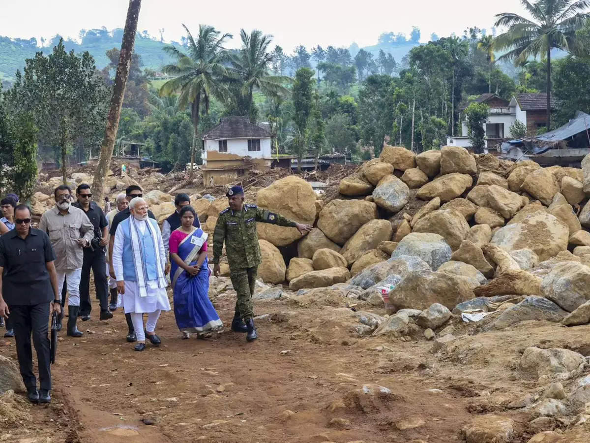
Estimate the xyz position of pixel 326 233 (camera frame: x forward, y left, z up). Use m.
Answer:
(14.96, -0.64, -0.23)

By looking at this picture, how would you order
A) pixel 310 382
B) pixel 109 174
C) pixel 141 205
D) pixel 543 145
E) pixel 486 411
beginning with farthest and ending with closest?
1. pixel 109 174
2. pixel 543 145
3. pixel 141 205
4. pixel 310 382
5. pixel 486 411

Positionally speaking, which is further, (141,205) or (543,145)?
(543,145)

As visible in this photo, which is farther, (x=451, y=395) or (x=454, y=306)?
(x=454, y=306)

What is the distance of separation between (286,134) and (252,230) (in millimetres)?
58609

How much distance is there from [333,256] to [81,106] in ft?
40.5

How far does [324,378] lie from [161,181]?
4163 centimetres

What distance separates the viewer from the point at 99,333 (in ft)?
29.6

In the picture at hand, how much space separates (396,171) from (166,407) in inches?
422

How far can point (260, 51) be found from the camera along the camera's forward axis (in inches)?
2124

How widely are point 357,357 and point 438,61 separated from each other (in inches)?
2105

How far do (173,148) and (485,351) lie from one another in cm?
5222

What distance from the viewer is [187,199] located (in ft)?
29.8

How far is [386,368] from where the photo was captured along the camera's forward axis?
22.8 feet

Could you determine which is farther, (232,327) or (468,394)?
(232,327)

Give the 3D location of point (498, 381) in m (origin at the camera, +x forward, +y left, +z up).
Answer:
(5.98, -1.65, -1.30)

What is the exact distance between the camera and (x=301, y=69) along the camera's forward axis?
45531 mm

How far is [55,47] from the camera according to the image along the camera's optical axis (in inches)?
887

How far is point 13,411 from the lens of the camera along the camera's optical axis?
17.9 ft

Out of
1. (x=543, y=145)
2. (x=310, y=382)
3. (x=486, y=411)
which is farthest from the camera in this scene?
(x=543, y=145)

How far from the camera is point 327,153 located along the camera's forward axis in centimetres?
5650

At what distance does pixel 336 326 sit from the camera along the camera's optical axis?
344 inches

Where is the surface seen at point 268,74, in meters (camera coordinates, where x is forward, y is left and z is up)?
(54.56, 1.95, 10.92)
